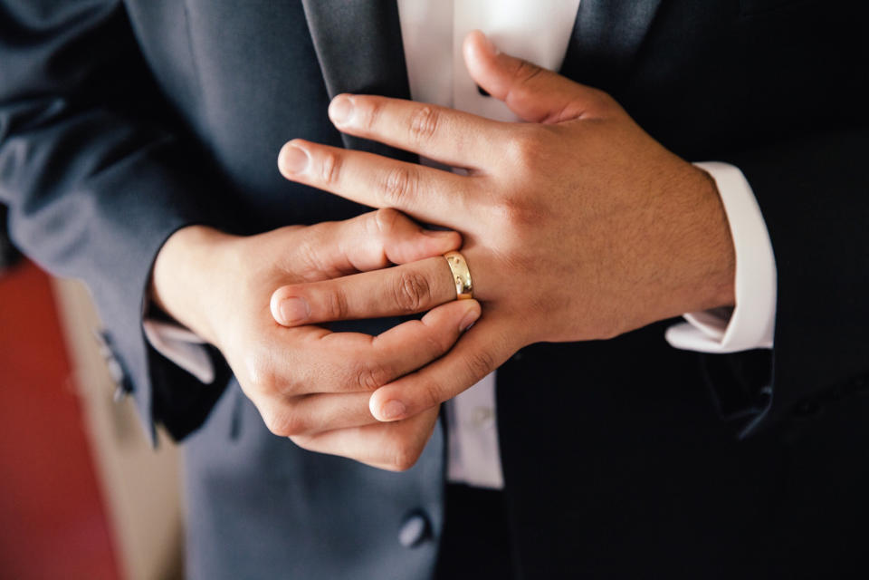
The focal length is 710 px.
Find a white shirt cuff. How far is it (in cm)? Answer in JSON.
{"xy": [747, 279], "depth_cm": 31.2}
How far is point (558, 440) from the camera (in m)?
0.378
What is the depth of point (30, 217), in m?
0.383
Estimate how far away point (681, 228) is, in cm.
30.6
